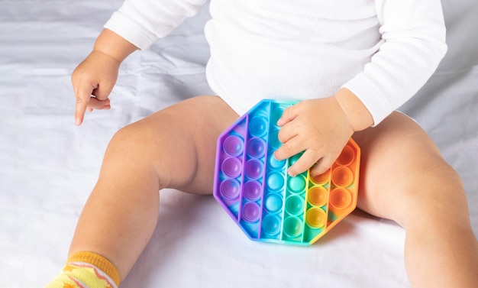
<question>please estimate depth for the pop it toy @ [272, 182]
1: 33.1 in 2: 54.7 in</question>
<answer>1: 33.1 in</answer>
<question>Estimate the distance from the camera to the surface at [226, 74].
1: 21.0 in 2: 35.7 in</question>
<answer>2: 35.7 in</answer>
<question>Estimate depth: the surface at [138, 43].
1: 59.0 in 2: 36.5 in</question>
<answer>2: 36.5 in</answer>
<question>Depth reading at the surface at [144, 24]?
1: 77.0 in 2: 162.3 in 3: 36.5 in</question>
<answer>3: 36.5 in</answer>
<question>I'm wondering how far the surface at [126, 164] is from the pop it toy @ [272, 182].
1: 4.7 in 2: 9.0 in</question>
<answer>1: 4.7 in</answer>
